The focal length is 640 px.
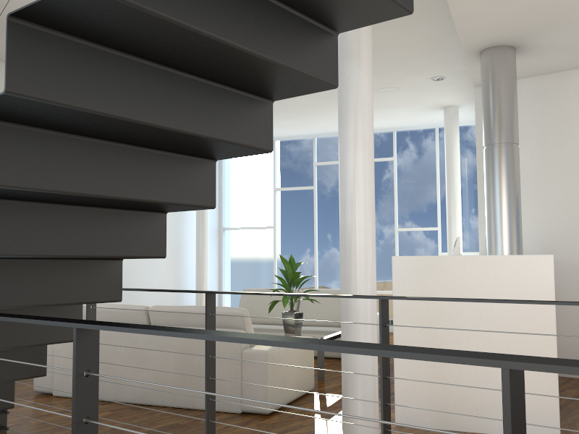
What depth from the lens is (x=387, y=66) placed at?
17.2 feet

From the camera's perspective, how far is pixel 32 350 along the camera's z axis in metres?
2.66

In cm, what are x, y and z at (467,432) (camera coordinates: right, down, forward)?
(85, 103, 310)

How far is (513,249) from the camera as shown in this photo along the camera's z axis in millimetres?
4082

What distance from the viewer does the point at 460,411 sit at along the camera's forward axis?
3.13 metres

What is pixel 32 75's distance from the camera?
136cm

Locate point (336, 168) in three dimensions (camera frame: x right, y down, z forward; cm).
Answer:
(58, -60, 806)

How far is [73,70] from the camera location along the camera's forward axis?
1.45 meters

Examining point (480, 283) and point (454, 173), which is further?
point (454, 173)

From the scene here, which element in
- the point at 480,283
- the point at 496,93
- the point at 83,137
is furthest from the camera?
the point at 496,93

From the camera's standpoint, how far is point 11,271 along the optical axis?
208 cm

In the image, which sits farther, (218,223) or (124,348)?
(218,223)

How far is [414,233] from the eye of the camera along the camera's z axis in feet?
25.2

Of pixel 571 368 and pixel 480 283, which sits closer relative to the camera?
pixel 571 368

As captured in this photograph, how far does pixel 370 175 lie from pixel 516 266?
94cm

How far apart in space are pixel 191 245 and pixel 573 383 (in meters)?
4.62

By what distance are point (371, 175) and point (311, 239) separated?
545cm

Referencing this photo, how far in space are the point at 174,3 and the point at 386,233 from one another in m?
6.60

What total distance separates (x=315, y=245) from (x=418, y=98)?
2.49m

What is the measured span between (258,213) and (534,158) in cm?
418

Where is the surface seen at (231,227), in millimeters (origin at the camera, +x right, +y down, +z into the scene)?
(-761, 139, 8449)

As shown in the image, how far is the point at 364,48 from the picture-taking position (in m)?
2.70

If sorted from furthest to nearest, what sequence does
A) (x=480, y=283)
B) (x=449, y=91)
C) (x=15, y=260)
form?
(x=449, y=91)
(x=480, y=283)
(x=15, y=260)
